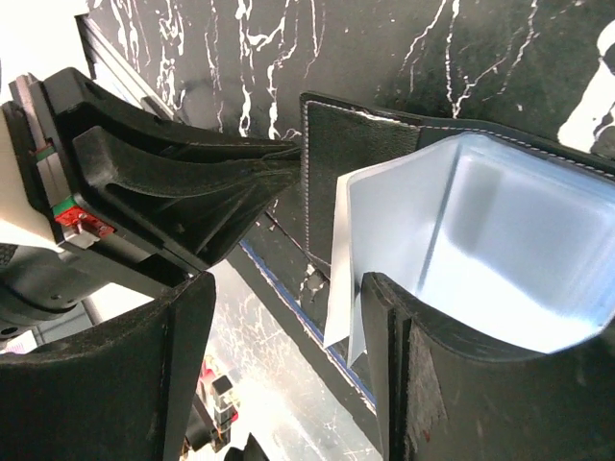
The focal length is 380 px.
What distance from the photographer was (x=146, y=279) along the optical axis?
163 millimetres

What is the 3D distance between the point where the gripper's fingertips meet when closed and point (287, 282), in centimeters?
20.0

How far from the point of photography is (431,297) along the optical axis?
0.630 feet

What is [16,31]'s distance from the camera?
49.8 centimetres

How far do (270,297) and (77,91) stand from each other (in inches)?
11.03

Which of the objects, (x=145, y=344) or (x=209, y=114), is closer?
(x=145, y=344)

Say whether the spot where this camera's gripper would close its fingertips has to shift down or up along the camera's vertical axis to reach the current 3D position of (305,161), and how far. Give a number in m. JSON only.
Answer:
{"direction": "up", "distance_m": 0.054}

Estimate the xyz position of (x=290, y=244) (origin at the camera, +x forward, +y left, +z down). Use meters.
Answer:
(0.315, 0.015, 0.009)

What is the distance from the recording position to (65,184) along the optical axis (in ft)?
0.384

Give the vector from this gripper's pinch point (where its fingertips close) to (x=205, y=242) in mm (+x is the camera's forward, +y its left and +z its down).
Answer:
(39, 43, -13)

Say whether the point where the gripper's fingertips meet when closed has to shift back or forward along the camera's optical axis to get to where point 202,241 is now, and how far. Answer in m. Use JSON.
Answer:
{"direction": "forward", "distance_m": 0.037}

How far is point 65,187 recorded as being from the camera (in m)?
0.117

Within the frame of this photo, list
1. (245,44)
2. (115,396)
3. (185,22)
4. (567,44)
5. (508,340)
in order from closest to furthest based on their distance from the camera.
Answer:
(115,396) < (567,44) < (508,340) < (245,44) < (185,22)

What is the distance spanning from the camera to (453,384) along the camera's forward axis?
6.2cm

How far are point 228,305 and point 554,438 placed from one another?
50.1 centimetres

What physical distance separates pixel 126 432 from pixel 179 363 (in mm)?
30

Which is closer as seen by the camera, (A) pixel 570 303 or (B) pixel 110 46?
(A) pixel 570 303

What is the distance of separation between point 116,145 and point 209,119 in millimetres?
222

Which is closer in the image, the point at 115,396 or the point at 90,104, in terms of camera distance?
the point at 115,396

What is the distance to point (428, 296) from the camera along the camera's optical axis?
0.193 m

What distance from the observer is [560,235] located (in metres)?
0.131

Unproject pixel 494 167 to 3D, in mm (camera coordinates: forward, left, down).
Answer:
(142, -70, -25)

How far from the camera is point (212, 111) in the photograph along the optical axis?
32.6cm

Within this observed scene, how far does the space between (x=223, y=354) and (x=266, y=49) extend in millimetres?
568

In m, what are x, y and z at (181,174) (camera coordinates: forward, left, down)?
(0.153, 0.051, -0.024)

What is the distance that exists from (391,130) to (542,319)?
0.097 m

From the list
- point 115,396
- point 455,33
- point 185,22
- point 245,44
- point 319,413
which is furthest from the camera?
point 319,413
